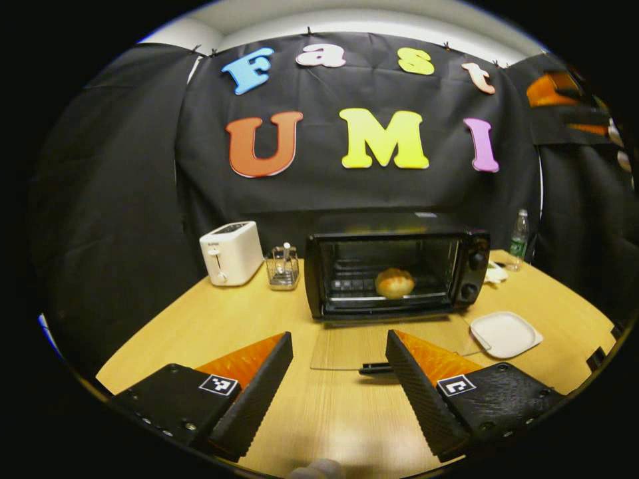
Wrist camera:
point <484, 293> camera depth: 37.3 cm
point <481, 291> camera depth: 38.9 cm
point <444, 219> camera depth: 39.5 cm
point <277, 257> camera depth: 54.9 cm
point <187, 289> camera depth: 77.0 cm
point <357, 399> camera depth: 19.7 cm
